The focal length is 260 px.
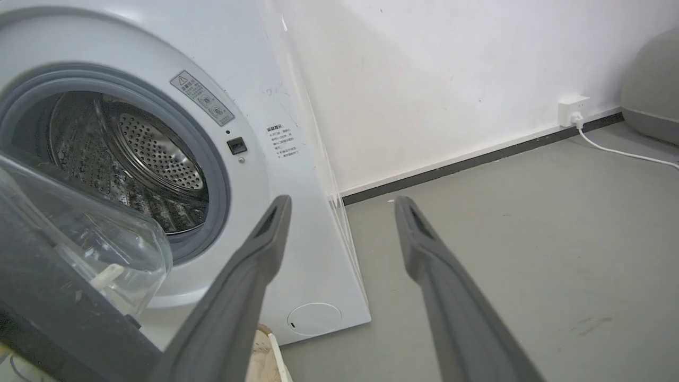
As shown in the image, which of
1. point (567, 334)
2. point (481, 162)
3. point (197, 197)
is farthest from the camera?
point (481, 162)

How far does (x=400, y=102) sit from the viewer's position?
83.8 centimetres

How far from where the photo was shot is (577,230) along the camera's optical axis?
0.634 metres

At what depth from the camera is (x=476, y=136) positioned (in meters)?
0.921

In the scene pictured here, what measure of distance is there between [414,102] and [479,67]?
0.741 ft

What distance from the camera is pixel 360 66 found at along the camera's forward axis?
776 mm

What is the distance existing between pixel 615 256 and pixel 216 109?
0.848 metres

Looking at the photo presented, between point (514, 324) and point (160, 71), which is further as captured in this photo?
point (514, 324)

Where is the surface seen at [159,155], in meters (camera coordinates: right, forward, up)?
(-0.515, 0.749, 0.099)

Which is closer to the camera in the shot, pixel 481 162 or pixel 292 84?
pixel 292 84

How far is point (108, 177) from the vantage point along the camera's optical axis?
65.9 cm

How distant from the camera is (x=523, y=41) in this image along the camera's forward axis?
77.9 centimetres

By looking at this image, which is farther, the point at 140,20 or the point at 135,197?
the point at 135,197

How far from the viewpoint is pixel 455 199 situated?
874mm

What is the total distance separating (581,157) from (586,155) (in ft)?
0.084

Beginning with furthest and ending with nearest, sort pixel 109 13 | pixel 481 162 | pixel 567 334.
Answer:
pixel 481 162 > pixel 567 334 > pixel 109 13

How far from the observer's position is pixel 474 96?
850 millimetres

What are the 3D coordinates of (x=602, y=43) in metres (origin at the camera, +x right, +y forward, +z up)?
(0.876, 0.799, 0.481)

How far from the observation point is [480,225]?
2.467ft

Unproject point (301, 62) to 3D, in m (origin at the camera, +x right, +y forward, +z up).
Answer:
(-0.104, 0.754, 0.370)

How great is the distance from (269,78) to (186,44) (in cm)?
9.9

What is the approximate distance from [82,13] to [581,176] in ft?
3.867

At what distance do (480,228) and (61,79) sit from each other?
910mm
